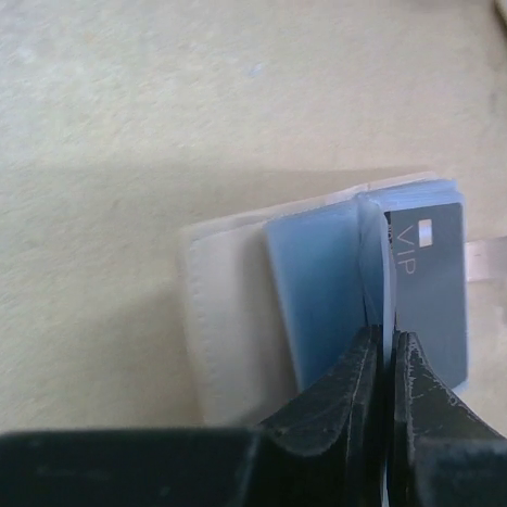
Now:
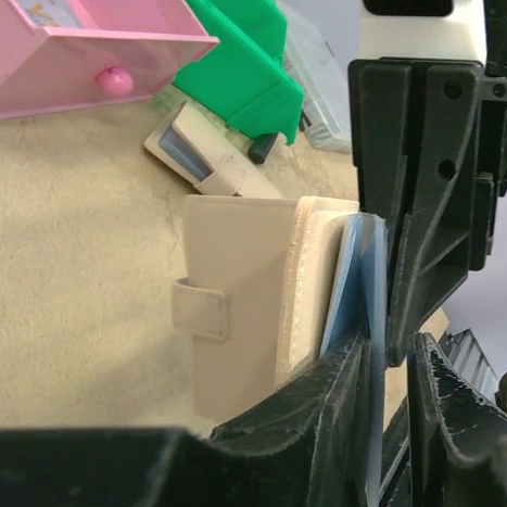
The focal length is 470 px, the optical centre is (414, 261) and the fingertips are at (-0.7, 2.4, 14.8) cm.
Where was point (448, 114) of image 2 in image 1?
out of view
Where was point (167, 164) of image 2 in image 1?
out of view
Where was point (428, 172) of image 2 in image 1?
out of view
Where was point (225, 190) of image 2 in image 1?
out of view
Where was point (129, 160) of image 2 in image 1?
[478, 14]
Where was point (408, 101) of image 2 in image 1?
out of view
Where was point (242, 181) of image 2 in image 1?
out of view
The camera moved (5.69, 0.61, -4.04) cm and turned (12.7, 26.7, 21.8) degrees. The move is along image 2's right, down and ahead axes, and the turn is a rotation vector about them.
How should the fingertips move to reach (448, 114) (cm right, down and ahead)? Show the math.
Match in image 1: out of view, so can't triangulate
Depth ≈ 18.9 cm
Right of the camera = (x - centre x) × depth / focal length = (448 - 414) × 18.9 / 470 = 1.4 cm
Down from the camera = (y - centre y) × depth / focal length = (114 - 261) × 18.9 / 470 = -5.9 cm
Offset = (right, down, depth) - fingertips = (1.4, -5.9, 18.9) - (-0.7, 2.4, 14.8) = (2.1, -8.3, 4.1) cm
Between the fingers? no
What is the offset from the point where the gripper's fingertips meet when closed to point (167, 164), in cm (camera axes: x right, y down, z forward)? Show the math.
Match in image 1: out of view, so can't triangulate
Depth ≈ 33.3 cm
Right of the camera = (x - centre x) × depth / focal length = (167 - 414) × 33.3 / 470 = -17.5 cm
Down from the camera = (y - centre y) × depth / focal length = (164 - 261) × 33.3 / 470 = -6.9 cm
Offset = (right, down, depth) - fingertips = (-17.5, -6.9, 33.3) - (-0.7, 2.4, 14.8) = (-16.8, -9.3, 18.5) cm
Between the fingers? no
